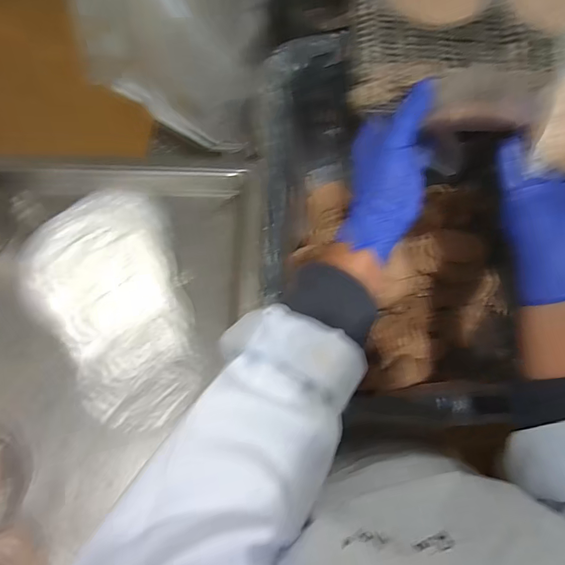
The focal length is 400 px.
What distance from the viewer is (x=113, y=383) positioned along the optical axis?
449 mm

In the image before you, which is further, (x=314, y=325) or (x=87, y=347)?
(x=87, y=347)

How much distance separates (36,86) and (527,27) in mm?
2185

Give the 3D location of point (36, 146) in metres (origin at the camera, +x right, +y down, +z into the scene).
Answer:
(-1.114, -0.629, 1.938)

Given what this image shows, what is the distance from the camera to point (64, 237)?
19.15 inches

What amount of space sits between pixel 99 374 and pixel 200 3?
0.579 metres

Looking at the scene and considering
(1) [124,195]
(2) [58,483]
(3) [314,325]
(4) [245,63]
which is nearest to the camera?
(3) [314,325]

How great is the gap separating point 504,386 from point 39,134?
7.205 feet

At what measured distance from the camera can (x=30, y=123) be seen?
6.320 feet

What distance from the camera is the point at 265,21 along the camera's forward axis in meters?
0.713

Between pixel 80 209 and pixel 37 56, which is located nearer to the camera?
pixel 80 209

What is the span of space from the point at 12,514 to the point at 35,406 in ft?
0.316

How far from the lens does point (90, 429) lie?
0.437 metres

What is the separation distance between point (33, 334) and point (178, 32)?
1.795ft

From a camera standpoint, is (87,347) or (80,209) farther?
(80,209)

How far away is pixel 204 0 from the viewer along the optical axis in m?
0.641

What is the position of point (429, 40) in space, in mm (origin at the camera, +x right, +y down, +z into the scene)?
(131, -215, 342)

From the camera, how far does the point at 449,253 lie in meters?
0.550

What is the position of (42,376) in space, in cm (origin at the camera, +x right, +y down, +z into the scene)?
(-25.0, 9.8, 45.1)

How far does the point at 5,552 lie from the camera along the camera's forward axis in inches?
15.33

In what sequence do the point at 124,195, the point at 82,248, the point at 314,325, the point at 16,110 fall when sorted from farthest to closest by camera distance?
the point at 16,110
the point at 124,195
the point at 82,248
the point at 314,325

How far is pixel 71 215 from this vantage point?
513 mm

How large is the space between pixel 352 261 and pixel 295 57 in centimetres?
39.7
